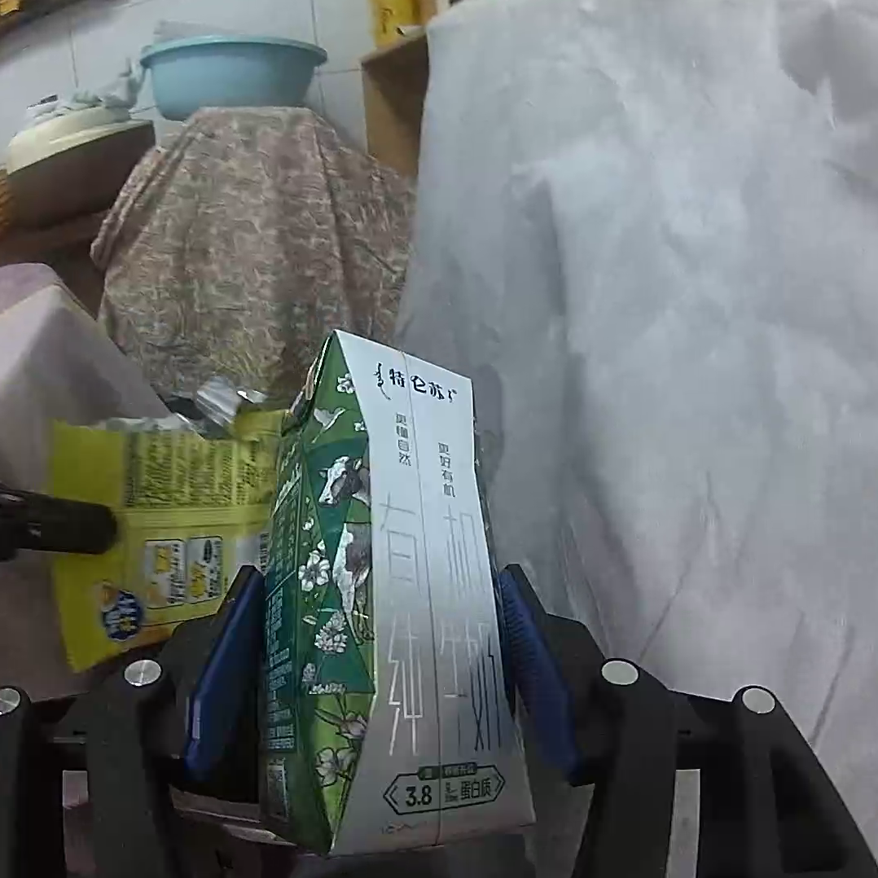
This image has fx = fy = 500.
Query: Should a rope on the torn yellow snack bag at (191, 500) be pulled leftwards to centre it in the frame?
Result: No.
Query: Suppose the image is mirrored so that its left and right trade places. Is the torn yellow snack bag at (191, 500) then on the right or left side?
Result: Right.
